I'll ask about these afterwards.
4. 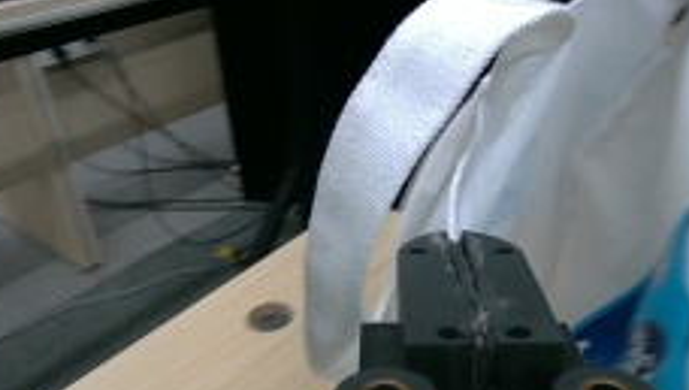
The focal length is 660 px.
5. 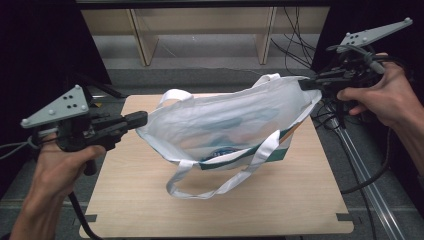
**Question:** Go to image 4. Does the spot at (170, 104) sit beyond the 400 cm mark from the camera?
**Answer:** nope

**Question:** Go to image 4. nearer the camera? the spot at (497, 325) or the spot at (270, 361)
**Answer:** the spot at (497, 325)

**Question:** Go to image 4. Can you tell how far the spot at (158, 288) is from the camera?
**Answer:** 168 cm

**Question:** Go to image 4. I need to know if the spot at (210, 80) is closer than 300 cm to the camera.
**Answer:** yep

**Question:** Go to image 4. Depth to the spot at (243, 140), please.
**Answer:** 185 cm

